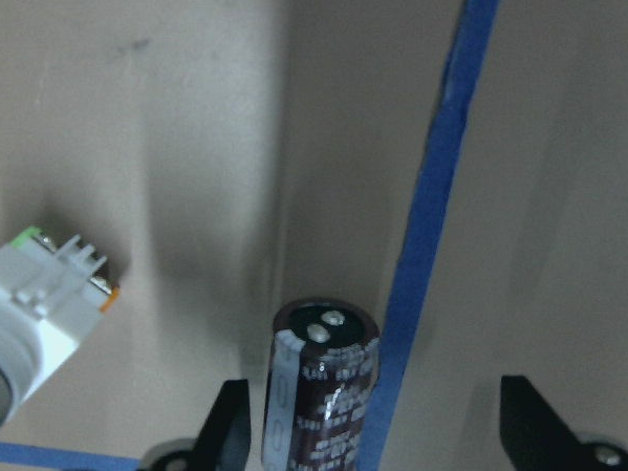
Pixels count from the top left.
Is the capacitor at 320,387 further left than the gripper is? yep
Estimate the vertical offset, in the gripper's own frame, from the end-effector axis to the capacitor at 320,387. To bring the jaws onto the capacitor at 320,387 vertically in the wrist view, the gripper should travel 0.6 in up.
